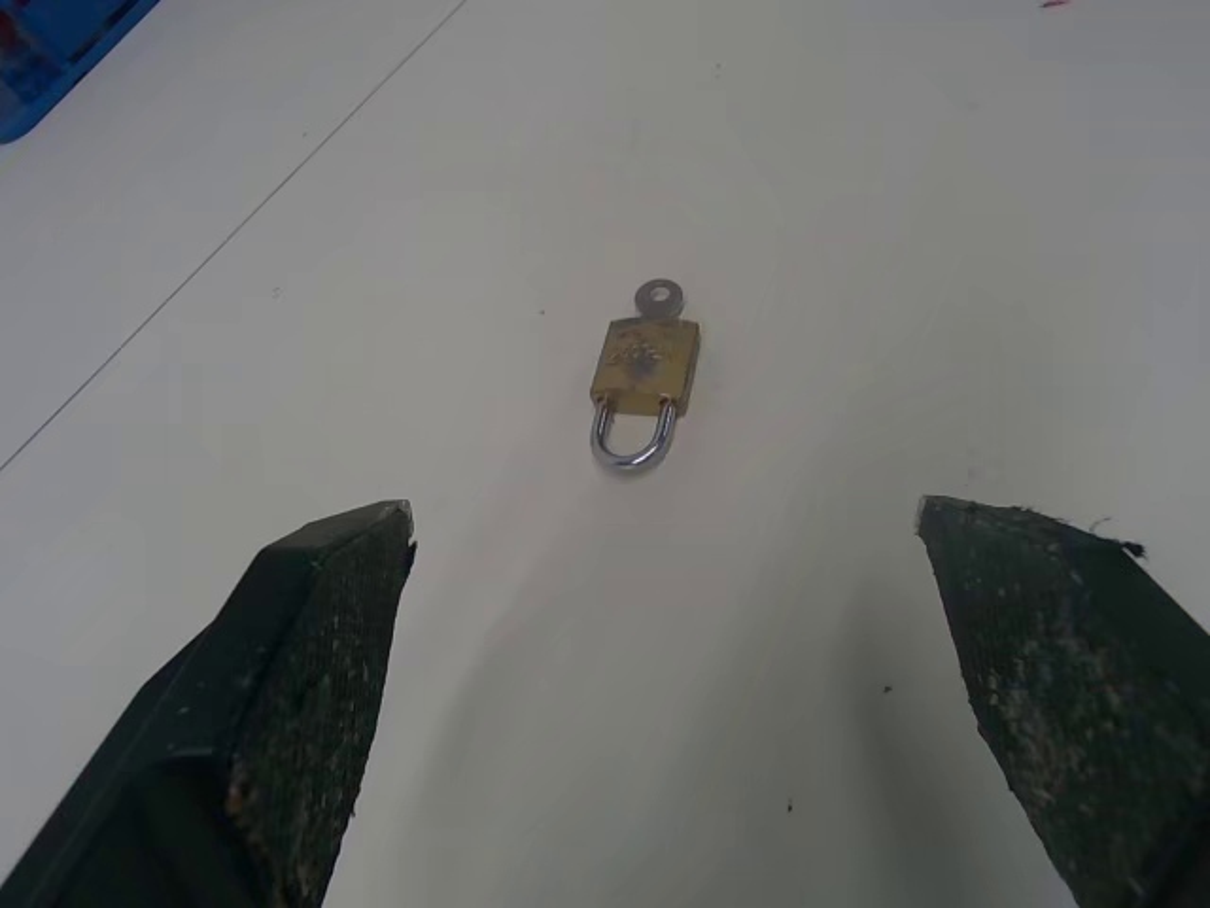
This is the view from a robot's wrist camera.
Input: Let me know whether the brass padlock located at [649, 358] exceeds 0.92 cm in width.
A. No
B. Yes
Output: B
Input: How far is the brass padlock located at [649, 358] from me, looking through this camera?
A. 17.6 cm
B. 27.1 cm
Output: A
